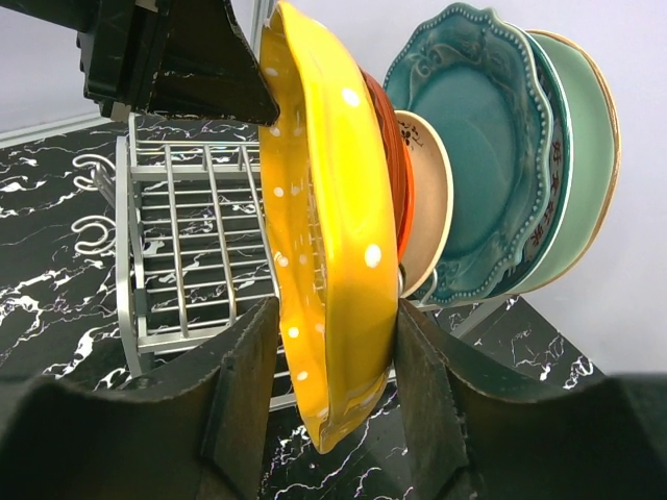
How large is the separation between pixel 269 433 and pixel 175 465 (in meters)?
0.401

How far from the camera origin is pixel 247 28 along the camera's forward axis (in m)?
0.762

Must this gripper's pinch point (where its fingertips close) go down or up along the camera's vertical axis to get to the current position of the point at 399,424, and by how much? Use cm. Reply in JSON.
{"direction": "down", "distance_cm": 17.6}

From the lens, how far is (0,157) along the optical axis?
52.7cm

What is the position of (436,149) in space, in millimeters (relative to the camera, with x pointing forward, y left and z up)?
(277, -67, 71)

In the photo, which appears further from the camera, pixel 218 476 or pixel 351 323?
pixel 351 323

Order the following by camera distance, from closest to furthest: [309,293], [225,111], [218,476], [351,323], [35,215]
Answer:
[218,476], [351,323], [225,111], [309,293], [35,215]

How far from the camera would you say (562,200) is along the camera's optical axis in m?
0.224

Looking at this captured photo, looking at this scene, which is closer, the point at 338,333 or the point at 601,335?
the point at 338,333

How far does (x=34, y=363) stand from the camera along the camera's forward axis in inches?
15.83

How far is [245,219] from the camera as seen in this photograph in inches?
22.80

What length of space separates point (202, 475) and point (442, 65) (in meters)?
0.304

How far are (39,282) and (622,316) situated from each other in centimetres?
71.7

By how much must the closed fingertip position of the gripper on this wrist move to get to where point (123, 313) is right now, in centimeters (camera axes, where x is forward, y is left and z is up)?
(7.1, 11.5, -1.2)

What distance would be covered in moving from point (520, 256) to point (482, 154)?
78mm

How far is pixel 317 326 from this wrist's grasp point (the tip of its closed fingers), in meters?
0.102

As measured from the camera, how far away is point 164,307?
0.470 m

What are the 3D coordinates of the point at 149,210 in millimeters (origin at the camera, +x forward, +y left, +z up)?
(541, 251, 58)

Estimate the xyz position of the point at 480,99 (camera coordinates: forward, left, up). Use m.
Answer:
(0.266, -0.094, 0.102)

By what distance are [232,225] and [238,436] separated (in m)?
0.501

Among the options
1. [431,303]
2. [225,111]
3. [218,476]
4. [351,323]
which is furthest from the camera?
[431,303]

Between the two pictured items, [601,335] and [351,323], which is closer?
[351,323]

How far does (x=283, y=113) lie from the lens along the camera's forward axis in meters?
0.235

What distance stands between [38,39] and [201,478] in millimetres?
710

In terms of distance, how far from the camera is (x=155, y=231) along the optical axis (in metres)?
0.526

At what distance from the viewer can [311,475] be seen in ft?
1.351

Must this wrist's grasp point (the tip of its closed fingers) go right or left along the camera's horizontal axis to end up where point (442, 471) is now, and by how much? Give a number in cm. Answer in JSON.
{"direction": "right", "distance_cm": 2.1}
